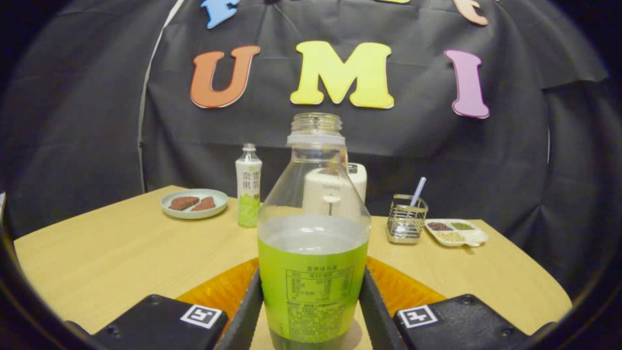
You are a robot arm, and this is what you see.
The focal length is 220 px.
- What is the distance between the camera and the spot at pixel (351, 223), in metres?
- 0.10 metres
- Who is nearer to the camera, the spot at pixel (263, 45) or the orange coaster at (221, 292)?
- The orange coaster at (221, 292)
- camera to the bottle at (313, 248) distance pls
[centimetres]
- 9 centimetres
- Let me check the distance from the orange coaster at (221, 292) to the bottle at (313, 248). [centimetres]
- 6 centimetres
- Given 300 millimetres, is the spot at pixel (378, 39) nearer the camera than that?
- Nope
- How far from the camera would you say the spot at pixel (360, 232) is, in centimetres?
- 10 centimetres
